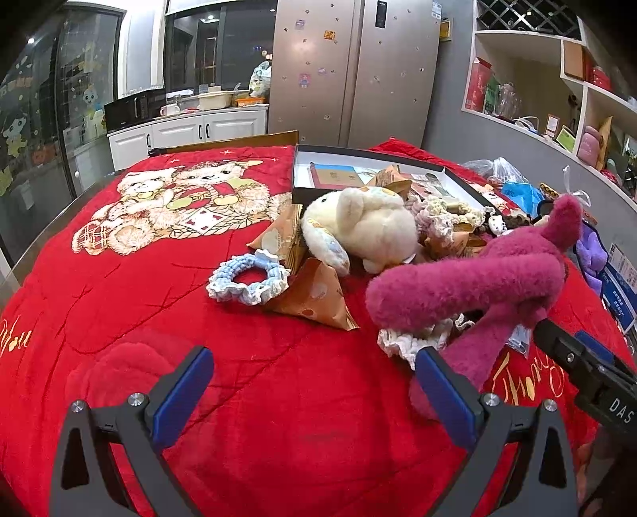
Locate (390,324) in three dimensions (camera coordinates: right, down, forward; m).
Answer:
(0.042, 0.027, 0.125)

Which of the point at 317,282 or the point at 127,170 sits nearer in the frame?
the point at 317,282

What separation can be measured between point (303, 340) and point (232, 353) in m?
0.047

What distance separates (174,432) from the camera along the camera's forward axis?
0.063m

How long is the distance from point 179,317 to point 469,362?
0.617 ft

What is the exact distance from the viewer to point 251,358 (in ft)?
0.466

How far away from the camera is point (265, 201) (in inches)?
11.67

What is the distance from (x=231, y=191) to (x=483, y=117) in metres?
1.167

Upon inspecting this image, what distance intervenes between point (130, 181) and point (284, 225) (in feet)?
1.244

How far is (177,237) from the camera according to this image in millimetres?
228

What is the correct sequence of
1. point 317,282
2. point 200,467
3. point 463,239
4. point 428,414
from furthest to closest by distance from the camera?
point 463,239 → point 317,282 → point 428,414 → point 200,467

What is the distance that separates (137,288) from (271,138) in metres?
0.597

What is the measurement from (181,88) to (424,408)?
246.7cm

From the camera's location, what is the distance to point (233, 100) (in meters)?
1.440

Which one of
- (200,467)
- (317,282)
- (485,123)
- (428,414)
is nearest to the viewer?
(200,467)

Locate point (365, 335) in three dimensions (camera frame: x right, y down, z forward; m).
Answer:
(0.036, 0.043, 0.162)

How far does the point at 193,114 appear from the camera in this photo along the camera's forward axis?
4.215ft

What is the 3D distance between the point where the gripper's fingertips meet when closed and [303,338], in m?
0.028

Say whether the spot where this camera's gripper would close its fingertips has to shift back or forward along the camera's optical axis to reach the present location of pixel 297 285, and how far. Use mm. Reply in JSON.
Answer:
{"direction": "forward", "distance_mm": 25}

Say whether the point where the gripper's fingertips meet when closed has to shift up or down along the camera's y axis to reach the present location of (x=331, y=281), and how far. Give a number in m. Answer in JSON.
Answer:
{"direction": "up", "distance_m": 0.030}

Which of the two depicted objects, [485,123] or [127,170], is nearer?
[127,170]

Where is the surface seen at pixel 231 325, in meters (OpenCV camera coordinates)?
(-0.056, 0.035, 0.159)

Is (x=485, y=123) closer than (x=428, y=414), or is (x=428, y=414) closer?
(x=428, y=414)

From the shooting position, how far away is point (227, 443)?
0.100 meters

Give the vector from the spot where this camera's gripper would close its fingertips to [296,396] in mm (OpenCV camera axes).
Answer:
(-9, 35, -4)

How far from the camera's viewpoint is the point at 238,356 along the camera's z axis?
142 millimetres

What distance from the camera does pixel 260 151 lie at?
0.478 metres
